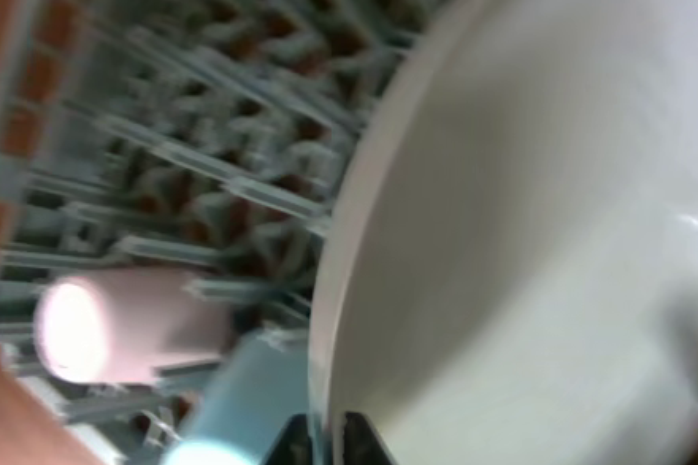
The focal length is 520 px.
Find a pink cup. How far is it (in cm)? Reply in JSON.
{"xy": [126, 321], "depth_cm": 25.7}
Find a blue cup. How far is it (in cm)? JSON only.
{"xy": [227, 446], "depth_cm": 20.4}
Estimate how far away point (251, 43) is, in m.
0.351
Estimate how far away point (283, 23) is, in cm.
34.7
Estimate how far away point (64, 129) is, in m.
0.369
